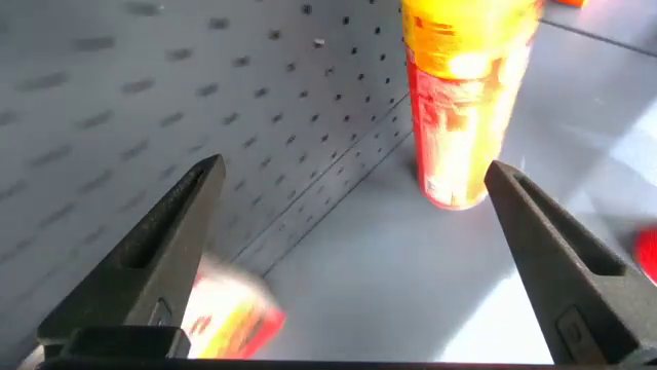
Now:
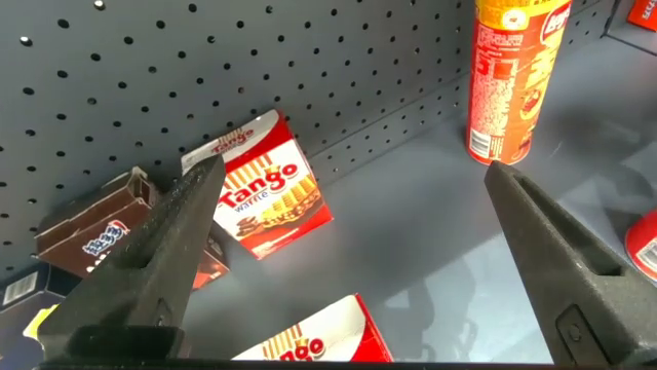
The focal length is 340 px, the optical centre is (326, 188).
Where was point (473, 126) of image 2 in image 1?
[428, 174]
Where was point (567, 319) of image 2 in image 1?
on the gripper
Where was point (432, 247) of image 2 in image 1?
[414, 334]
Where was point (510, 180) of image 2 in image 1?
on the gripper
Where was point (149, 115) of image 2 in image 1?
out of view
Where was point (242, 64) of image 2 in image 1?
[86, 202]
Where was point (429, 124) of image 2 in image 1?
[372, 164]
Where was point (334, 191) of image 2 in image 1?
[278, 278]
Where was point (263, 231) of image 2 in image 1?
out of view
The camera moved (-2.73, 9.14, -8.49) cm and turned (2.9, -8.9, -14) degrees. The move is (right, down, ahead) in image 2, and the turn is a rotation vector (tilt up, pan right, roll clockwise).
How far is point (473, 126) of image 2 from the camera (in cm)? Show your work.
In image 1: (428, 174)
Lens distortion: small
Without the rotation = (428, 174) rotated by (-2.9, 8.9, 14) degrees = (487, 224)
Parallax in y = 224 - 126 = 98 px
Pixels from centre = 224 - 188 = 36 px
Depth = (focal length * move down - pixels from centre * move ahead) / parallax = (340 * 9.14 - 36 * (-8.49)) / 98 = (3107.6 - (-305.64)) / 98 = 3413.24 / 98 = 34.8 cm
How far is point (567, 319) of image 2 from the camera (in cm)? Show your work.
In image 1: it moves with the camera, so can't triangulate
Depth: about 8.0 cm
